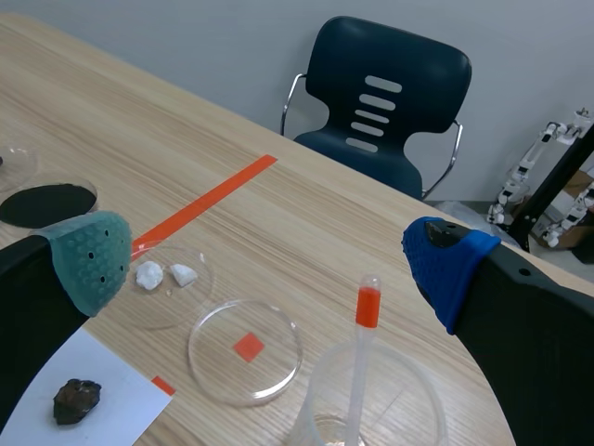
Prompt: Which one is less deep in the scene, the point at (x=144, y=320) or the point at (x=565, y=244)?
Response: point at (x=144, y=320)

Prompt: Depth of the point at (x=559, y=20) from the viewer (centimeters)? Digits only.
Response: 116.6

Prompt: Determine whether the point at (x=69, y=137) or the point at (x=578, y=49) is closer to the camera.
Response: point at (x=69, y=137)

Prompt: Report the depth value at the point at (x=46, y=141). Use centimeters. Digits only.
Response: 44.3

Prompt: what is distance of the point at (x=558, y=190) to the camera
Use centimeters. Digits only.
Response: 156.7

Prompt: Next, the distance between the point at (x=46, y=141) and the point at (x=69, y=137). Use centimeters. Digits only.
Response: 2.6

